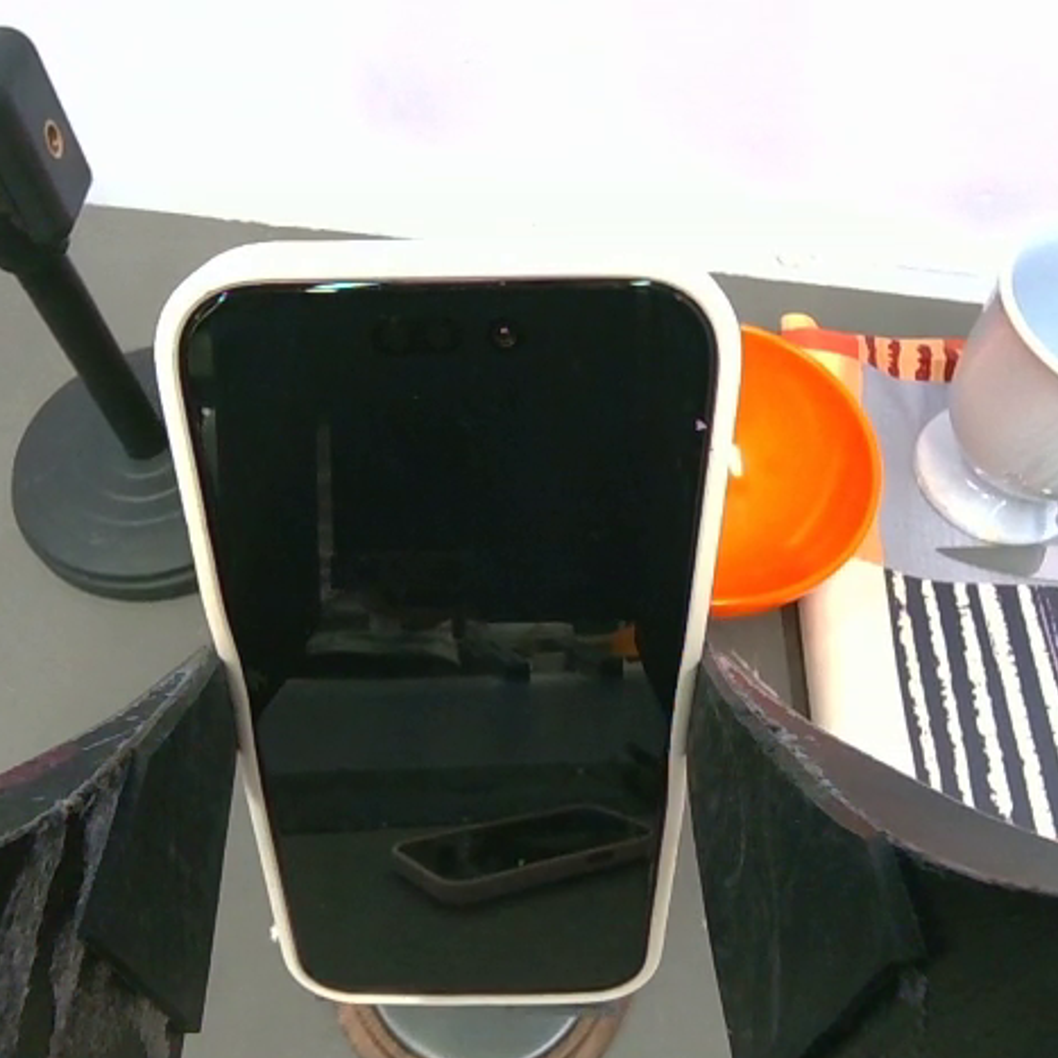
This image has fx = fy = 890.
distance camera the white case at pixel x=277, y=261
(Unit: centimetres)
The white case at pixel x=277, y=261 sits about 11.0 cm away.
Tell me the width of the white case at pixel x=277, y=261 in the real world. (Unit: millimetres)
Somewhere near 75 mm.
